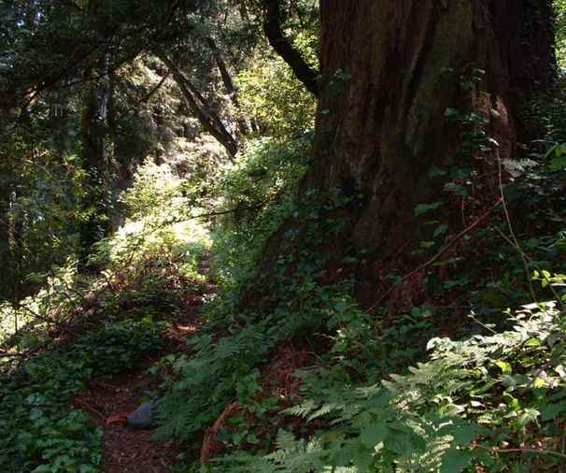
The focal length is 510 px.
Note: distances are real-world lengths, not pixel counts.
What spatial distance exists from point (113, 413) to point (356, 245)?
3.04m

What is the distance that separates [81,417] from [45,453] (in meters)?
0.67

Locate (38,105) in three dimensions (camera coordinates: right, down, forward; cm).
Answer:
(-527, -283, 1101)

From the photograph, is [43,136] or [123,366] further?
[43,136]

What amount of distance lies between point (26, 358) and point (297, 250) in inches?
167

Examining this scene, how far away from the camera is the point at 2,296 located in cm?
830

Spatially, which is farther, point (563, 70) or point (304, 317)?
point (563, 70)

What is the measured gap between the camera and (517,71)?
599 cm

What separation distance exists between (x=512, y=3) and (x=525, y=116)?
1755mm

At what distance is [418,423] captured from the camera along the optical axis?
2.21 meters

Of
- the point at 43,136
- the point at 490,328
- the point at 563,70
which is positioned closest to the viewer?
the point at 490,328

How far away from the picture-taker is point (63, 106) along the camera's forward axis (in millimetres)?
12258

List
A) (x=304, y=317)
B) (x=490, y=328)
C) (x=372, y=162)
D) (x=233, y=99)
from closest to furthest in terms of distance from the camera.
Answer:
(x=490, y=328), (x=304, y=317), (x=372, y=162), (x=233, y=99)

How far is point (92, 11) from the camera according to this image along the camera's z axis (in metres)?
7.18

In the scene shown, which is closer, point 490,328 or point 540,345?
point 540,345

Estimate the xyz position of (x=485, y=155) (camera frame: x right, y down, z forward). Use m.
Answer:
(1.83, -0.73, 4.62)

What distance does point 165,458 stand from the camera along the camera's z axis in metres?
4.18

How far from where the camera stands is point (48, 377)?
19.0ft

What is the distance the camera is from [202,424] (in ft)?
13.3

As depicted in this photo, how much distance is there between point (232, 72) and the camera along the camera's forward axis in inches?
744

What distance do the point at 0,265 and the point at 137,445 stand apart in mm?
6476

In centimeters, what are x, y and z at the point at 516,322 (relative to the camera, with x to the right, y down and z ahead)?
(145, 54, 318)

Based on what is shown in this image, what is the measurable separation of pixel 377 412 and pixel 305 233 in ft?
12.8
